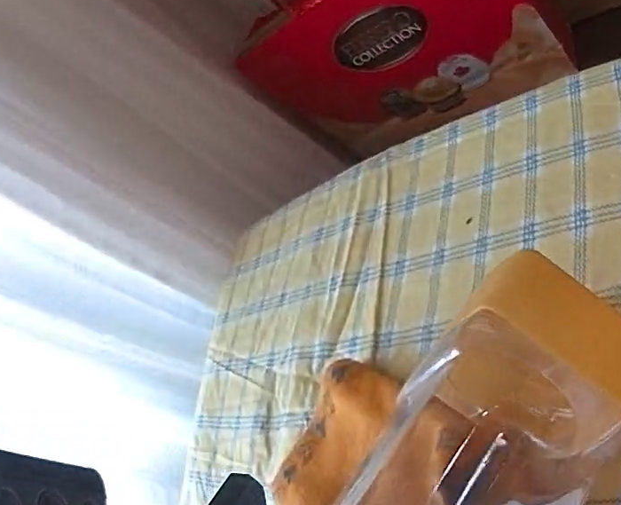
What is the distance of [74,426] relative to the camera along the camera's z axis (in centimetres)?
53.0

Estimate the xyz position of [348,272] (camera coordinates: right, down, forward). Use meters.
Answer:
(0.025, 0.014, 0.364)

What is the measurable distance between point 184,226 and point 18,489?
0.362 metres

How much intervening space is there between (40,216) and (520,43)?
490 millimetres

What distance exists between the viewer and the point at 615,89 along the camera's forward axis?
0.864ft

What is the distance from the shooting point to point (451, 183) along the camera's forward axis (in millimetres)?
330

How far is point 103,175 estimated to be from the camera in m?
0.470

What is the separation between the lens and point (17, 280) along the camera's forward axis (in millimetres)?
450

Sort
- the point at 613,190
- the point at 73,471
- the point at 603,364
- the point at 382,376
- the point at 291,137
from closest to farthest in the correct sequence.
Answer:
1. the point at 603,364
2. the point at 73,471
3. the point at 613,190
4. the point at 382,376
5. the point at 291,137

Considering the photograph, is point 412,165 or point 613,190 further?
point 412,165

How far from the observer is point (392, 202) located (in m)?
0.364

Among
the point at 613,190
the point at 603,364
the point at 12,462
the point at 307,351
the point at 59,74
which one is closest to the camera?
the point at 603,364

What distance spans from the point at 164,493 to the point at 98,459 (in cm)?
9.8

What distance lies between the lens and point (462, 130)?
0.343 metres

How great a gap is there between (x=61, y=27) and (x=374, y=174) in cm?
33.9

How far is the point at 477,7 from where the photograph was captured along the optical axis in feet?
1.634

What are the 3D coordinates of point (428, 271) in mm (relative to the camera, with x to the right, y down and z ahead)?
(67, 10, 310)

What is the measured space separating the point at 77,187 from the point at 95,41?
148 millimetres

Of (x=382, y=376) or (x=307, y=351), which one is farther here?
(x=307, y=351)

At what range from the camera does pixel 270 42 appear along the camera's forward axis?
1.957 feet

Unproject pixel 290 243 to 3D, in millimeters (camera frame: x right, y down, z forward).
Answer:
(-16, -7, 443)

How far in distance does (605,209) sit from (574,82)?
9.7cm

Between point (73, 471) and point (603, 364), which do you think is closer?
point (603, 364)
